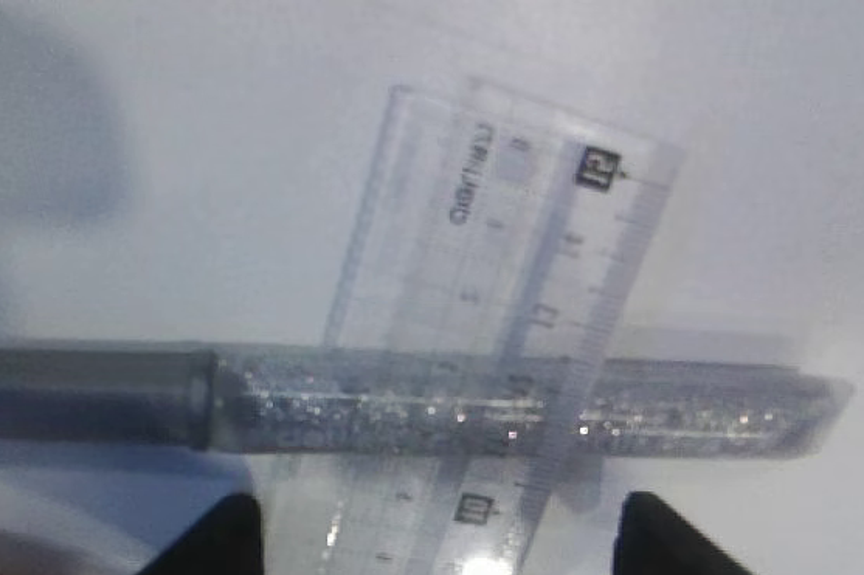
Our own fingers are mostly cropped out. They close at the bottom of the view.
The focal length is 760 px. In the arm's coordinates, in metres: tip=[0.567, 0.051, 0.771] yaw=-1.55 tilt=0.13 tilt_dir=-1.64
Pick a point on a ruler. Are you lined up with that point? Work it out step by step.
Ruler: at (495, 389)
Where the gripper would land: (440, 547)
Gap right in the picture ≈ 0.008 m
Gap up in the picture ≈ 0.027 m
Picture right, in the arm's axes = (cos(yaw), sin(yaw)) = (cos(-1.55), sin(-1.55)) = (0.021, -1.000)
Picture up, in the arm's axes = (-sin(yaw), cos(yaw)) = (1.000, 0.021)
Move = gap right * picture right + gap up * picture up = 0.008 * (0.021, -1.000) + 0.027 * (1.000, 0.021) = (0.027, -0.007) m
New position = tip + move = (0.567, 0.051) + (0.027, -0.007) = (0.594, 0.044) m
Length of the move = sqrt(0.027^2 + (-0.007)^2) = 0.028 m
Lined up (within 0.02 m)? 0.028 >= 0.02, so no
